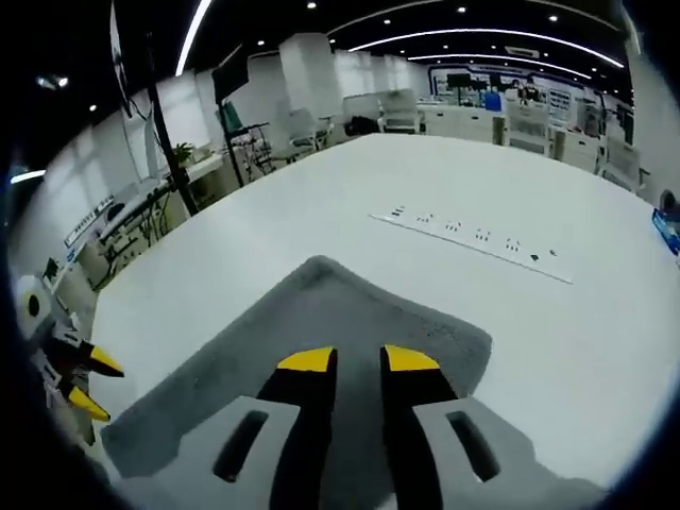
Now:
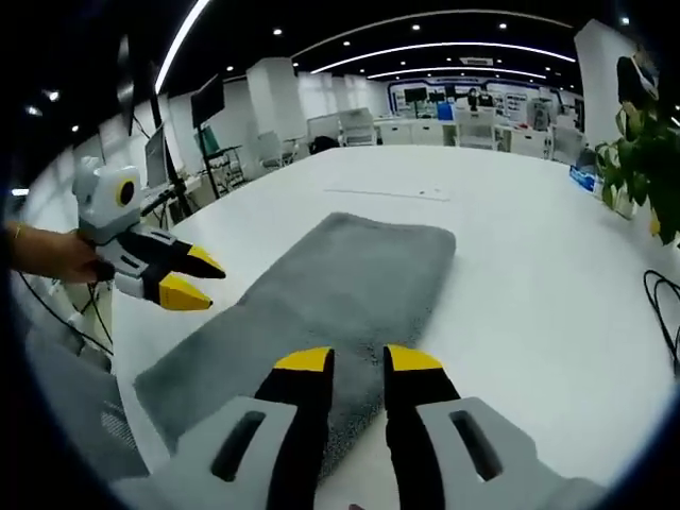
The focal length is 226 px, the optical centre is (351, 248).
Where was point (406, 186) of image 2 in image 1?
[503, 232]
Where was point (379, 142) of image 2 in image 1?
[422, 129]
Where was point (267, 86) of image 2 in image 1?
[300, 62]
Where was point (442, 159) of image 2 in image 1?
[527, 175]
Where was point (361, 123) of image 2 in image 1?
[403, 106]
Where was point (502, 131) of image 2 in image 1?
[553, 131]
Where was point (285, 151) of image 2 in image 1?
[319, 129]
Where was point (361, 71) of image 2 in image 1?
[401, 52]
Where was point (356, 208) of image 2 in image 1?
[431, 286]
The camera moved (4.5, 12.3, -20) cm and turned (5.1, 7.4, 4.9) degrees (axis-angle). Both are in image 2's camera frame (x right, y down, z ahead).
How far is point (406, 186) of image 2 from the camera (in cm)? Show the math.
Match in image 1: (503, 232)
Lens distortion: too large to triangulate
Estimated depth ≈ 47.2 cm
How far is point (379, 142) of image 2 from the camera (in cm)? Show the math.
Match in image 1: (422, 129)
Lens distortion: too large to triangulate
Estimated depth ≈ 272.5 cm
